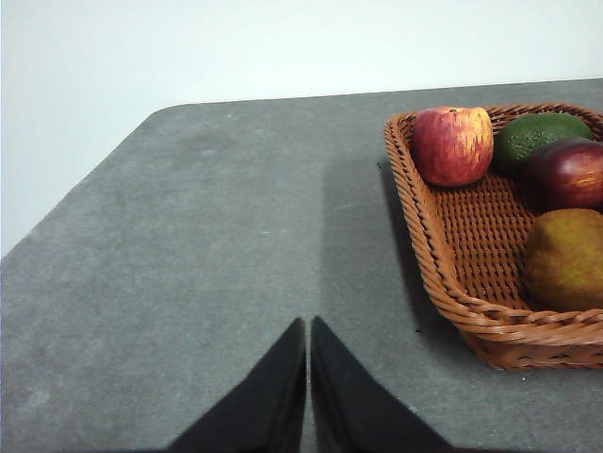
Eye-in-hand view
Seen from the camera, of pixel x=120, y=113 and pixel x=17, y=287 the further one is pixel x=120, y=113.
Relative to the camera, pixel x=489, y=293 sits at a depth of 281 mm.
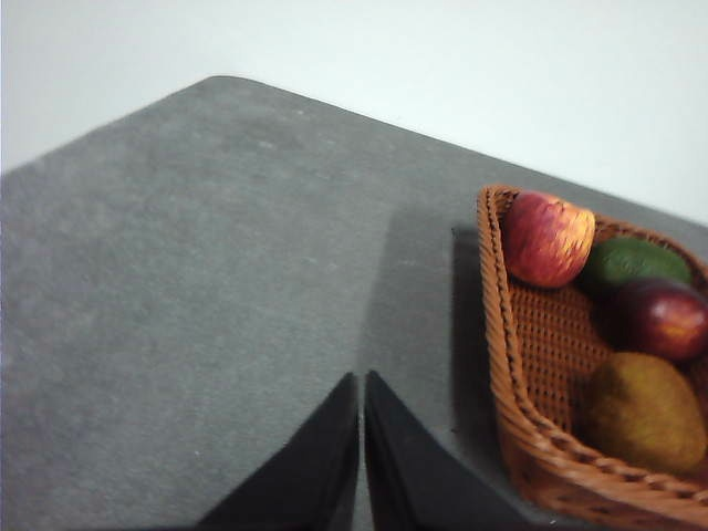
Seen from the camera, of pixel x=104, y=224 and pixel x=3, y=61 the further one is pixel x=3, y=61.
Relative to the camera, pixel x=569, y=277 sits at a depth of 389 mm.
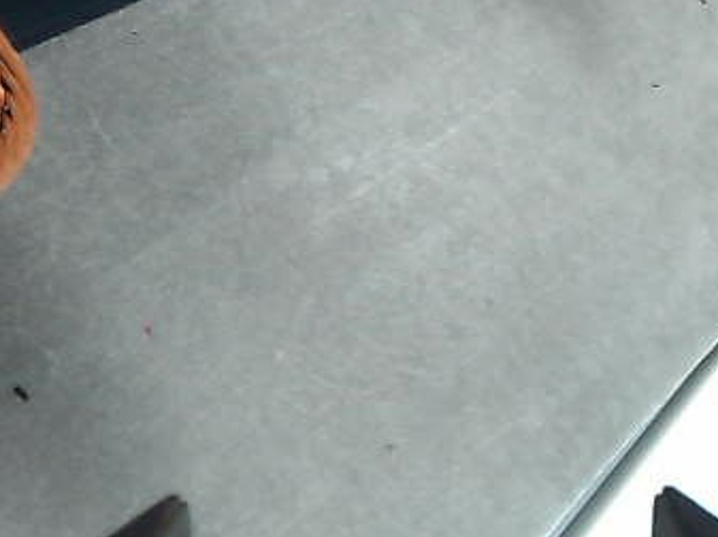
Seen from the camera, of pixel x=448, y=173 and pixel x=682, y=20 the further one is pixel x=682, y=20.
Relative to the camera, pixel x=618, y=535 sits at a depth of 362 mm.
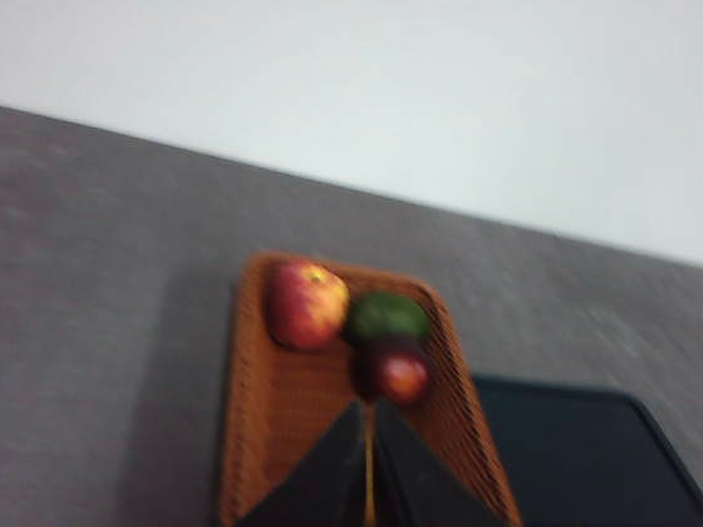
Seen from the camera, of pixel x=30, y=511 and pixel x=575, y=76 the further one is pixel x=575, y=76.
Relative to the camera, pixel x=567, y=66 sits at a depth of 767 mm.
